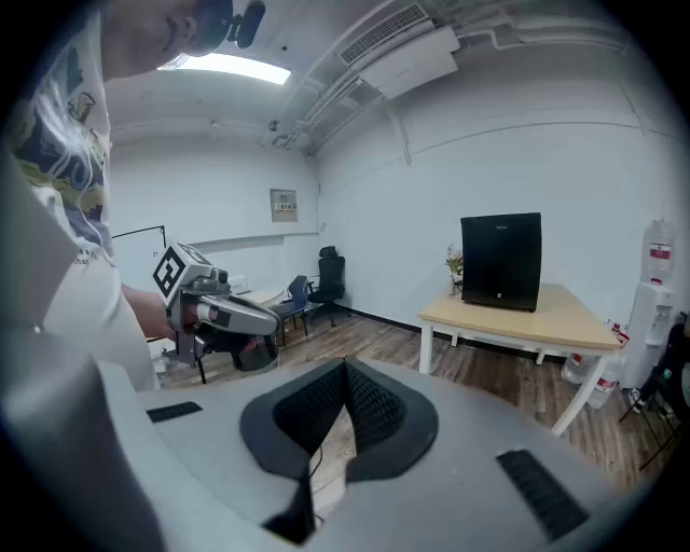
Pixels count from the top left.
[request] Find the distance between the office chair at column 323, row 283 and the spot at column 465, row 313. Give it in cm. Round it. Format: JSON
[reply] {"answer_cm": 231}
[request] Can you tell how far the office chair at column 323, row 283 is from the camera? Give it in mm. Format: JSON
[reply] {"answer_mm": 2812}
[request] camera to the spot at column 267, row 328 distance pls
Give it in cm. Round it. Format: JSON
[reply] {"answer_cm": 18}
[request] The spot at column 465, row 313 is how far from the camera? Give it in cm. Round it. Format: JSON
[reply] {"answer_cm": 73}
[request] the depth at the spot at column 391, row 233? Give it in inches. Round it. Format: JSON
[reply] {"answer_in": 77}
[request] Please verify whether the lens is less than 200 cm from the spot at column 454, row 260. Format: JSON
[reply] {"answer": true}
